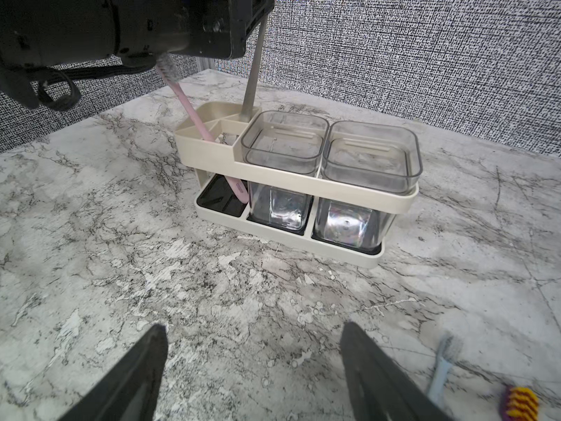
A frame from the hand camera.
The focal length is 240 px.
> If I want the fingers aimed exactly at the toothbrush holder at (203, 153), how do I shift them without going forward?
Left 5.1cm; up 2.7cm.
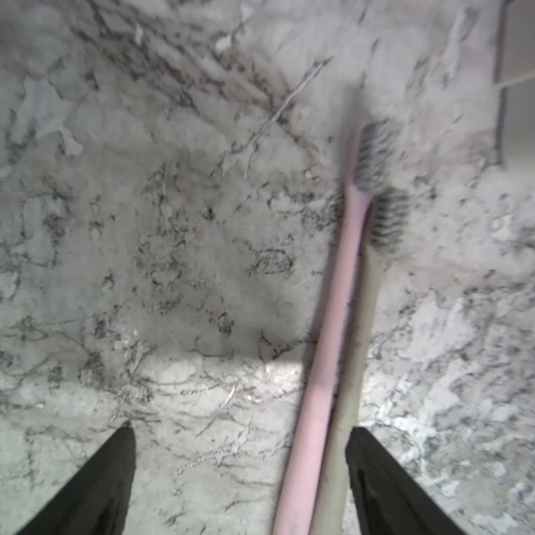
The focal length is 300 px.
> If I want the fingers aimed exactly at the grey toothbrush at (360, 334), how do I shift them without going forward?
Right 4.4cm; up 2.2cm.
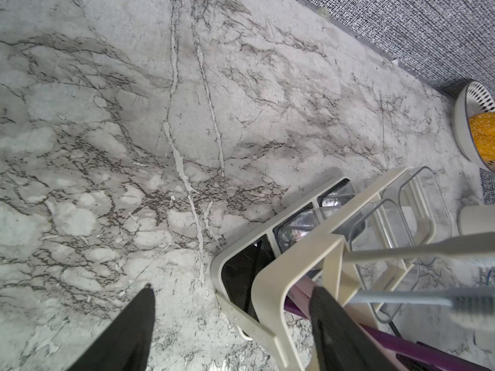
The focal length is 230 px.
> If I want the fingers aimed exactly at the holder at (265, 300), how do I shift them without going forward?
Right 2.3cm; down 4.8cm.
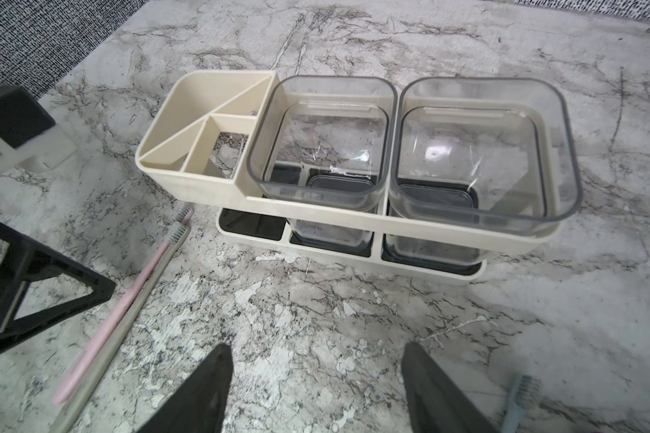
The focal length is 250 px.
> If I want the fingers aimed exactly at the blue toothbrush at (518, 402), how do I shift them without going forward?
Right 12.8cm; down 8.2cm.
